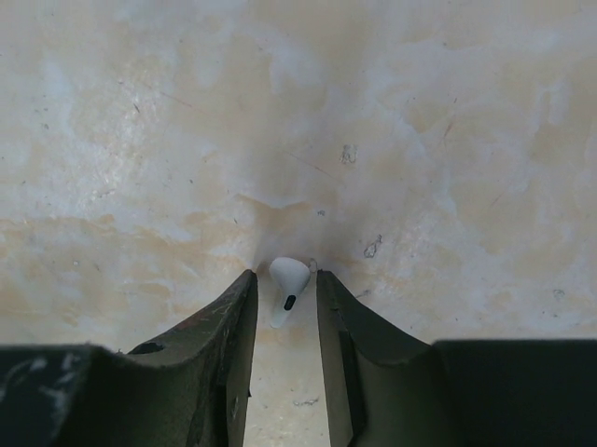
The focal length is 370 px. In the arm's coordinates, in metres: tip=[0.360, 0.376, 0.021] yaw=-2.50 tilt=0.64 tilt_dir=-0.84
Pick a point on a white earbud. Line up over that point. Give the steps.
White earbud: pixel (289, 272)
Spot straight below the gripper: (289, 274)
Error right in the picture ~ 0.001 m
Error up in the picture ~ 0.001 m
Picture right, in the arm's axes = (cos(yaw), sin(yaw)) = (cos(-2.50), sin(-2.50)) = (-0.801, -0.598)
Picture up, in the arm's axes = (-sin(yaw), cos(yaw)) = (0.598, -0.801)
Move = error right * picture right + error up * picture up = 0.001 * (-0.801, -0.598) + 0.001 * (0.598, -0.801) = (0.000, -0.001) m
Goal = tip + move = (0.360, 0.376) + (0.000, -0.001) = (0.360, 0.375) m
Length of the move = sqrt(0.000**2 + (-0.001)**2) = 0.001 m
Lined up already (within 0.02 m)? 0.001 < 0.02, so yes
